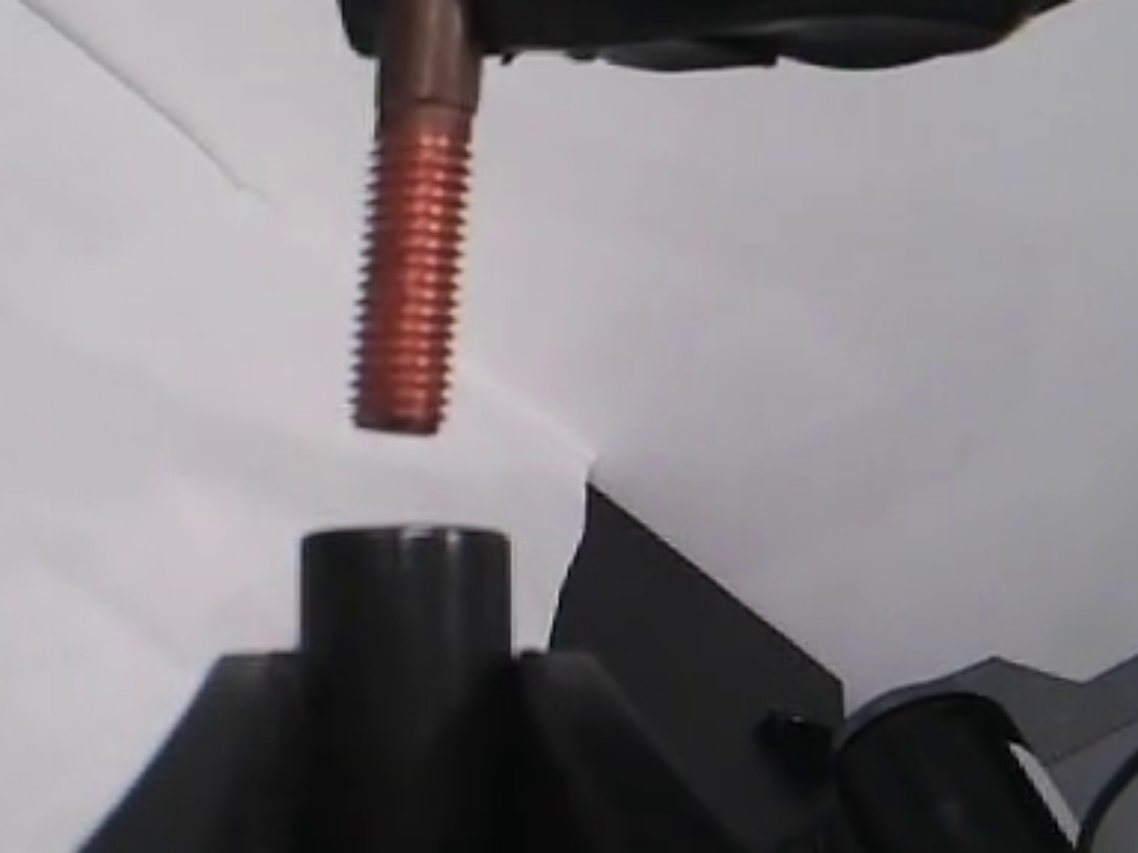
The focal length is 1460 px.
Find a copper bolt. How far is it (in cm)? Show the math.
Position in the image: (426, 49)
Opposite edges: (377, 73), (481, 80)
Span in the image = √((481 - 377)² + (80 - 73)²) = 104 px
True span ≈ 1.0 cm
Depth = focal length · true span / span in the image = 1460 · 1.0 / 104 = 14.0 cm
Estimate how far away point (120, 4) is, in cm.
81.4
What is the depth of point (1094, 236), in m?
0.689
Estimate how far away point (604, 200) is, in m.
0.761
